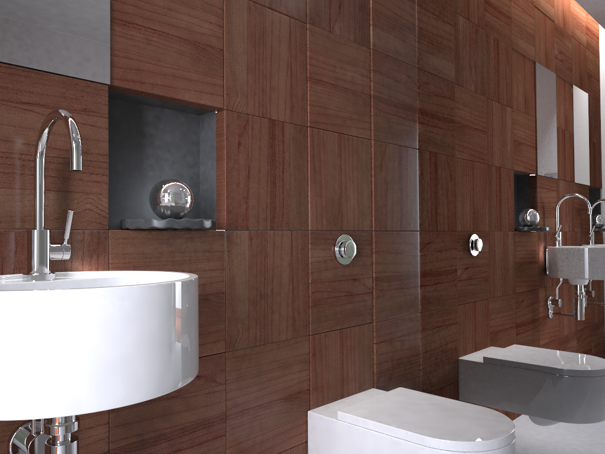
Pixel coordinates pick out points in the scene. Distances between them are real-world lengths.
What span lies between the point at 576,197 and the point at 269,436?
1.18 meters

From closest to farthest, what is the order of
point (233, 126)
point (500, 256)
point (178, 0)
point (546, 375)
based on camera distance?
point (178, 0) → point (233, 126) → point (546, 375) → point (500, 256)

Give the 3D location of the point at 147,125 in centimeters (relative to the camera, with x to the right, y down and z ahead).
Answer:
(-40, -26, 135)

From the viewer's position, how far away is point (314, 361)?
1600mm

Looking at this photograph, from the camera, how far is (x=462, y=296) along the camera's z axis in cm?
190

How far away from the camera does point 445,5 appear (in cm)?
196

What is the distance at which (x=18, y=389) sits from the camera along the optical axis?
0.68 meters

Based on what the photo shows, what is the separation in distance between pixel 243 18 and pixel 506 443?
1297 mm

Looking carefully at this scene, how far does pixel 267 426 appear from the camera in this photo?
146 cm

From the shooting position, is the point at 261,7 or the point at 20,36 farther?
the point at 261,7

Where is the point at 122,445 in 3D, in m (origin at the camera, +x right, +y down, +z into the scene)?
(-0.40, 0.48, 1.16)

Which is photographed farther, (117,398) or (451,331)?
(451,331)

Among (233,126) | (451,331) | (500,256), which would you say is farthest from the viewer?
(451,331)

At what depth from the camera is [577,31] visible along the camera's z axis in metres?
1.64

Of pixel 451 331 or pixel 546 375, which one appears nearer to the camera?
pixel 546 375

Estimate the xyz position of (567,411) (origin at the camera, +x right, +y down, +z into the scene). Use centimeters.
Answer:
(83, 58, 165)

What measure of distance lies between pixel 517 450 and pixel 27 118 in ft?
5.74

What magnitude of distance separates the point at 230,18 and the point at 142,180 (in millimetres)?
492

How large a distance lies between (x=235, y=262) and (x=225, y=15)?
65cm

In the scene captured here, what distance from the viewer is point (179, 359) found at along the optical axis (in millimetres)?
813

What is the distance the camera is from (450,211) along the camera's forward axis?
6.36 ft

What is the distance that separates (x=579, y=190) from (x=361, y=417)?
3.18ft

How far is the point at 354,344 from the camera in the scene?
1.74 m
